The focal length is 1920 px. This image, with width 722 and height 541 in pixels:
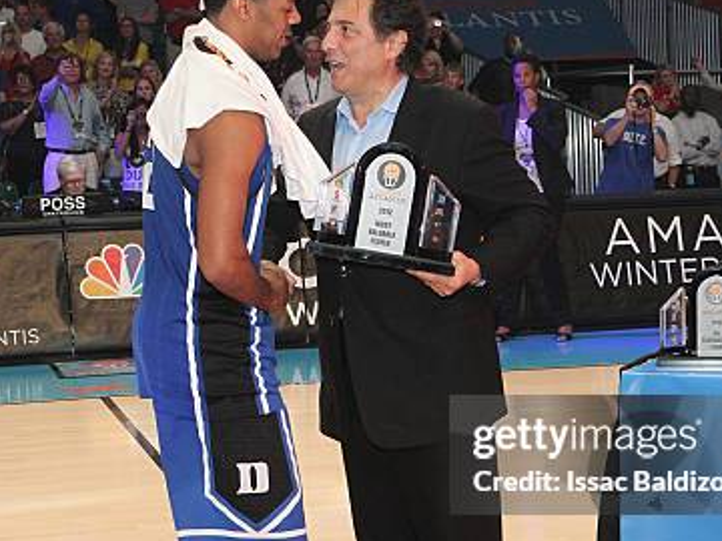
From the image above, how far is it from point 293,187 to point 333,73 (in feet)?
1.05

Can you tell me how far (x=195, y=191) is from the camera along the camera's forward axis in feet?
14.5

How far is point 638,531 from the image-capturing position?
548 cm

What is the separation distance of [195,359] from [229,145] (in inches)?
21.1

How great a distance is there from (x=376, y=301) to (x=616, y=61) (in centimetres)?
1866

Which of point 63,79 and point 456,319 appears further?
point 63,79

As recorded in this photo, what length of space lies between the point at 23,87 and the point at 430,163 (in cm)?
1170

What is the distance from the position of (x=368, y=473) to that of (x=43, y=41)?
12916 mm

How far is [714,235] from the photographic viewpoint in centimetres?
1461

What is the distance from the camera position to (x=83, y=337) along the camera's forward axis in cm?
1359

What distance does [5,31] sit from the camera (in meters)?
16.5

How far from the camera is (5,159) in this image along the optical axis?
15.6 meters

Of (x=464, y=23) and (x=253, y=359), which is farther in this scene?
(x=464, y=23)

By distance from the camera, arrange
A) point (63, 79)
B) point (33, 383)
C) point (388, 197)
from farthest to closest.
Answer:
point (63, 79), point (33, 383), point (388, 197)

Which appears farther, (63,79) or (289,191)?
(63,79)

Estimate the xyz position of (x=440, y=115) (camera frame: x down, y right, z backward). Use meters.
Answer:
(-0.38, 0.19, -4.70)

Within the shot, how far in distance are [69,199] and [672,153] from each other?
17.1ft

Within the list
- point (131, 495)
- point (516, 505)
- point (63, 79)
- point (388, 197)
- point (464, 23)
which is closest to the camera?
point (388, 197)

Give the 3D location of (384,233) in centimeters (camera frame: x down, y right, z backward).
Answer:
(-9, 5, -443)

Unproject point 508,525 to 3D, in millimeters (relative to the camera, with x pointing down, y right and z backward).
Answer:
(1029, 593, -7699)

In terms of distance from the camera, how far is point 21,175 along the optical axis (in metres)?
15.6

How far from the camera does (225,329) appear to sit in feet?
14.8

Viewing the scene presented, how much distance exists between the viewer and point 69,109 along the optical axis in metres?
15.1
